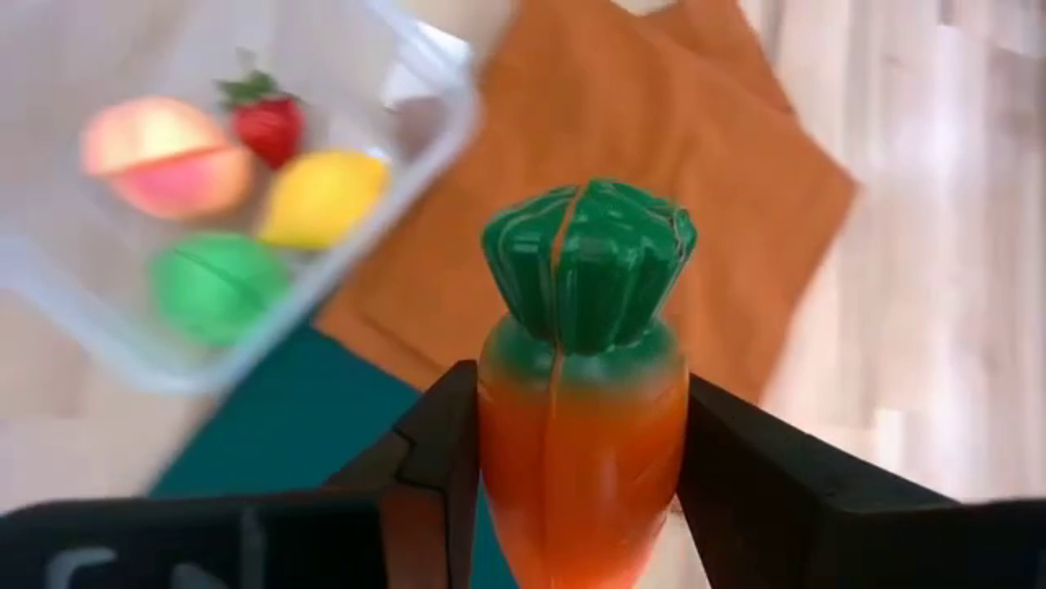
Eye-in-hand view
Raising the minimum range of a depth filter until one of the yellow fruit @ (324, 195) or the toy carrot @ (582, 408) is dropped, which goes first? The toy carrot.
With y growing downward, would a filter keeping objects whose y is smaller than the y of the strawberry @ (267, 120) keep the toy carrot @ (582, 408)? No.
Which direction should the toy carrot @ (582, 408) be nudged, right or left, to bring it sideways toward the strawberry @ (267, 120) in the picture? Left.
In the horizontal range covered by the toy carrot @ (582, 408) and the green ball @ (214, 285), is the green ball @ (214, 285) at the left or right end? Left.
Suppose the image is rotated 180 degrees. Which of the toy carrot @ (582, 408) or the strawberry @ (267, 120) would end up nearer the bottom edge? The strawberry.
